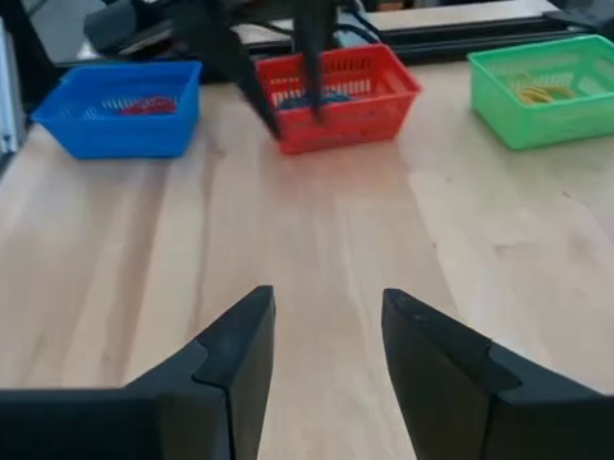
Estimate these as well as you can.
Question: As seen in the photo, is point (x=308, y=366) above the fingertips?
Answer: No.

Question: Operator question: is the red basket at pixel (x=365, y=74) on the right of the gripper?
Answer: yes

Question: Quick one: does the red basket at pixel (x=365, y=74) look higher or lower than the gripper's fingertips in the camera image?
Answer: The red basket at pixel (x=365, y=74) is higher in the camera image.

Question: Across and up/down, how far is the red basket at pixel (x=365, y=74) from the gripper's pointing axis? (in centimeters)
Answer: It's 7.4 centimeters right and 5.8 centimeters up.

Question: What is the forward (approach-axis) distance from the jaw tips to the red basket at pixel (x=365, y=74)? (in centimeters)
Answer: About 41.8 centimeters, forward only.

